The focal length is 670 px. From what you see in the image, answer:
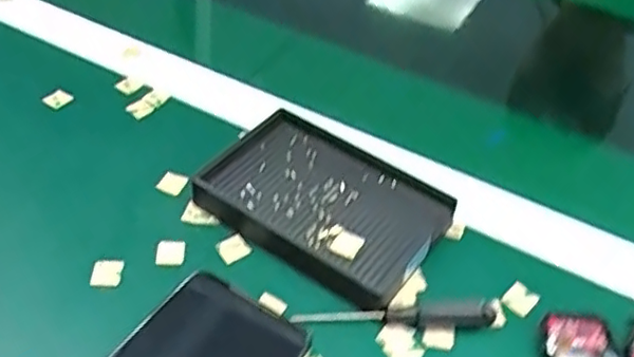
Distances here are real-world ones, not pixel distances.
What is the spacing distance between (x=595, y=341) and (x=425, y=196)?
0.408 ft

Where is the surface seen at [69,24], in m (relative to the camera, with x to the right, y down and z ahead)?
(-0.251, -0.156, 0.674)

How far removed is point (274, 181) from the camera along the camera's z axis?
41.2cm

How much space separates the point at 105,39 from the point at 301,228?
45.0 cm

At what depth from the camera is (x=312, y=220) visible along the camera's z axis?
15.49 inches

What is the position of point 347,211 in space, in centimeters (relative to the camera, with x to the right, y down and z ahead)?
(1.8, 2.0, 40.0)

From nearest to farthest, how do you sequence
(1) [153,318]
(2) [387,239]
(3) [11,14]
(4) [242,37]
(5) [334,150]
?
(1) [153,318]
(2) [387,239]
(5) [334,150]
(3) [11,14]
(4) [242,37]

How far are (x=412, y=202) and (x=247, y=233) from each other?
0.103 metres

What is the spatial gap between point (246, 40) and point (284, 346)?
0.904 meters

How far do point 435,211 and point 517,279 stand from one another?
61mm

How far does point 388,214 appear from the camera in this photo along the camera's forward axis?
0.400 meters

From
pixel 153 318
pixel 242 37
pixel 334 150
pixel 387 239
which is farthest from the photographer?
pixel 242 37

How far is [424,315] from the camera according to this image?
1.161 ft

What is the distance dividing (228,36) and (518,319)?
899 mm

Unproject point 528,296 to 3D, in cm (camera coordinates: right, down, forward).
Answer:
(12.1, 6.7, 37.9)

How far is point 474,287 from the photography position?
38.1cm

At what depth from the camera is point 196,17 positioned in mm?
1083

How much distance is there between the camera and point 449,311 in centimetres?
35.7

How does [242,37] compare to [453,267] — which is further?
[242,37]

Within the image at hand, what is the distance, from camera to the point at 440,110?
1.559 metres

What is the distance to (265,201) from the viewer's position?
401 millimetres

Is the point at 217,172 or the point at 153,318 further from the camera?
the point at 217,172
